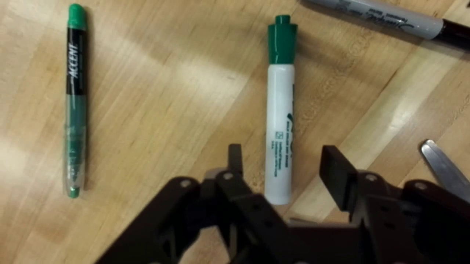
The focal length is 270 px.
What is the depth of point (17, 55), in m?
0.189
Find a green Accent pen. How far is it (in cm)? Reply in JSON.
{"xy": [76, 109], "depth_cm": 18.6}
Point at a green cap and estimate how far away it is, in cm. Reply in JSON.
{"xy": [282, 45], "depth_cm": 16.4}
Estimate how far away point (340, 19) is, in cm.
17.1
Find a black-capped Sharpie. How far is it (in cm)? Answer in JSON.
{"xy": [385, 18], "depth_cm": 16.4}
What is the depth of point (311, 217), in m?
0.201
